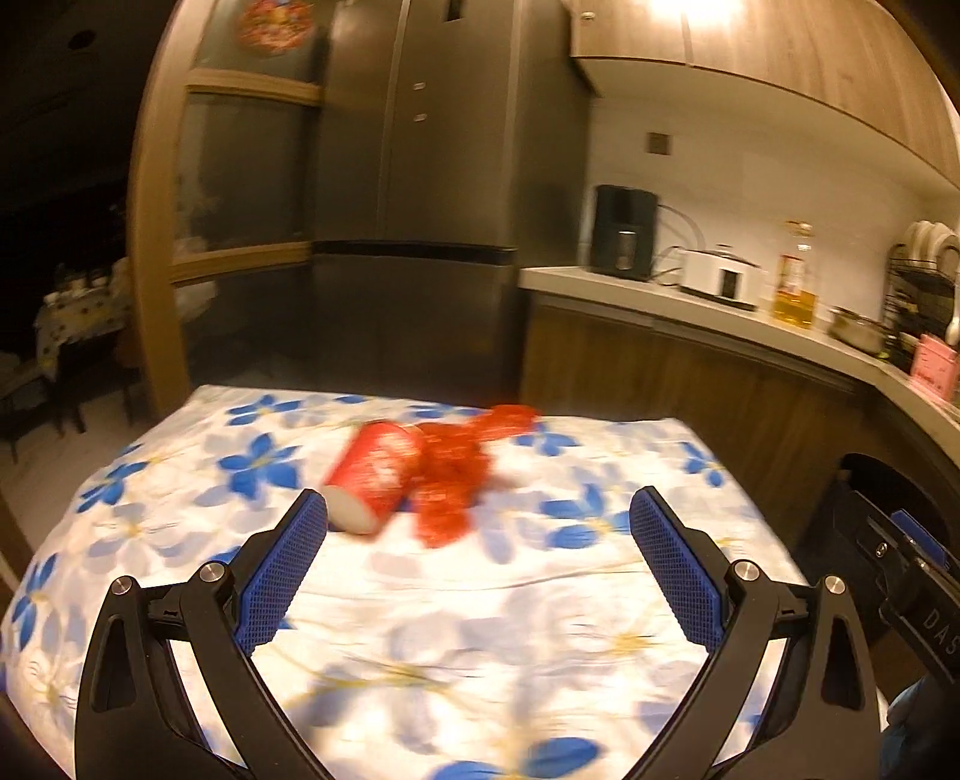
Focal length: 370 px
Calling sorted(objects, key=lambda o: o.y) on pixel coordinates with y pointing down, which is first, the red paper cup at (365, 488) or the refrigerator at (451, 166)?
the refrigerator

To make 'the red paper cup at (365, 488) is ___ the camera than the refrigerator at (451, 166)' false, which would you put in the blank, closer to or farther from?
farther from

